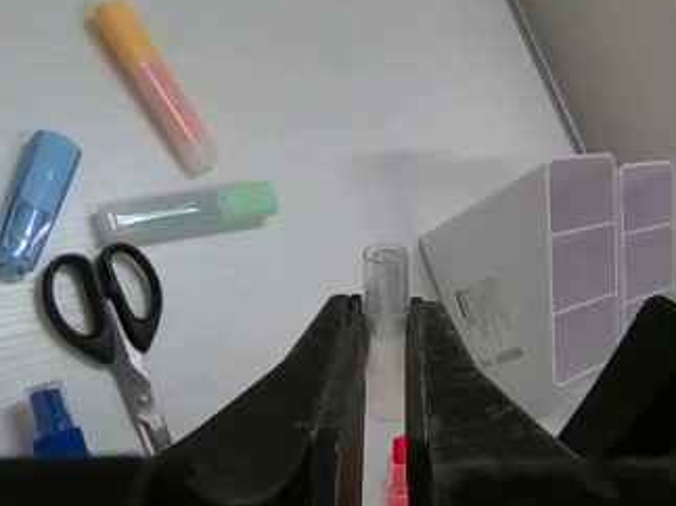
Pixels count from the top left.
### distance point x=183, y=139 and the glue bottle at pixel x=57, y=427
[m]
Straight line: 0.197 m.

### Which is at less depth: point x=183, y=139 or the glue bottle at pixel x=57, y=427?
The glue bottle at pixel x=57, y=427 is closest.

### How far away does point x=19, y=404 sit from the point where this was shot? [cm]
Maybe 41.2 cm.

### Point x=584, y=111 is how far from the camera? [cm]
Close to 90.2 cm.

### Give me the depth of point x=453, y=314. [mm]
I'd say 619 mm.

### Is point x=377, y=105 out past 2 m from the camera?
no

